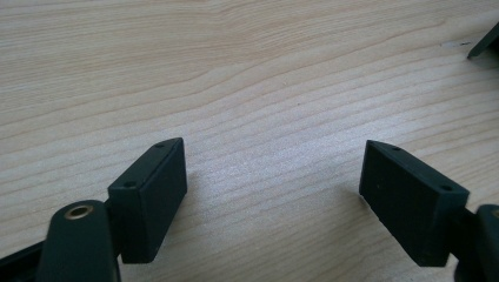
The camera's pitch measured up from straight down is 28°.
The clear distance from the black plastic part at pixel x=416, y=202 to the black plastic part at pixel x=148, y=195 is 0.072 meters.
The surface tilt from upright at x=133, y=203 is 47°.
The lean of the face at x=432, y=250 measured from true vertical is 43°.
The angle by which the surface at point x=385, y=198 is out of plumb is 3°.
